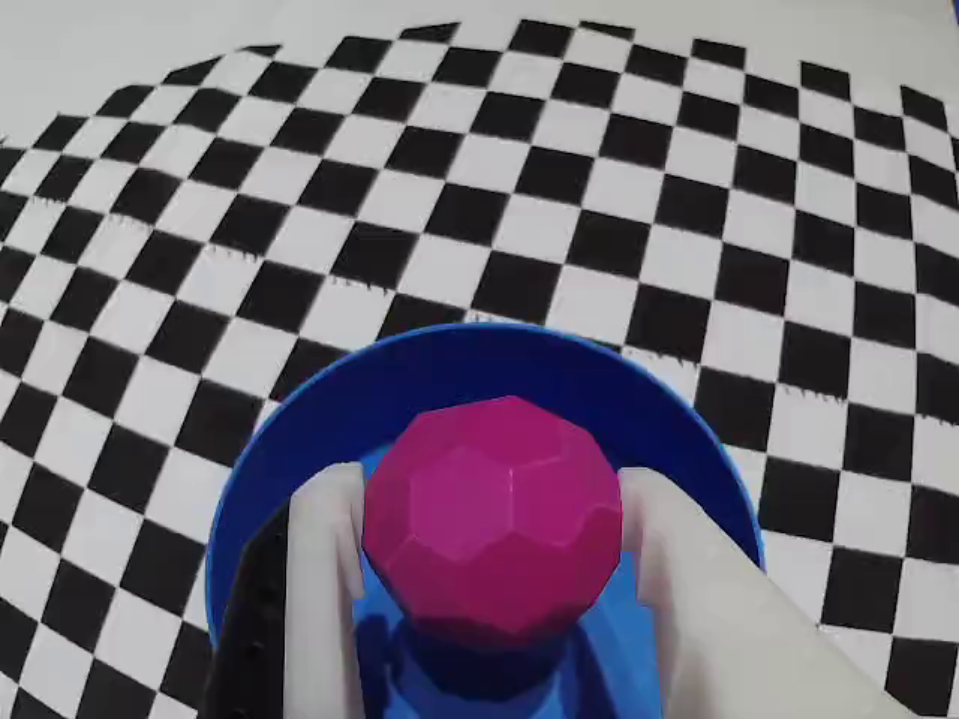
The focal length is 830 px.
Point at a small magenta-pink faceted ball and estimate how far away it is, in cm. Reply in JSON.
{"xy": [495, 513], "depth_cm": 10.4}
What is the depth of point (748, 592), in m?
0.085
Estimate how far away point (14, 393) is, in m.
0.188
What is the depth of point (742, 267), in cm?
21.7
